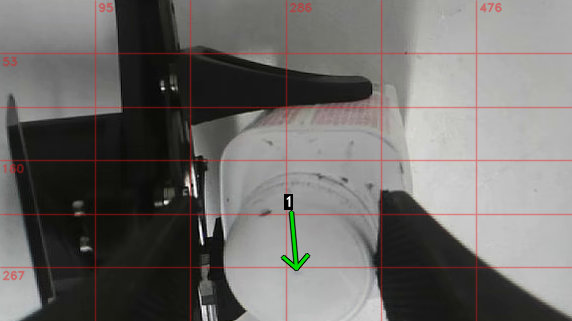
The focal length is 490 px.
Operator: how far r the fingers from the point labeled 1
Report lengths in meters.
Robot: 0.009 m
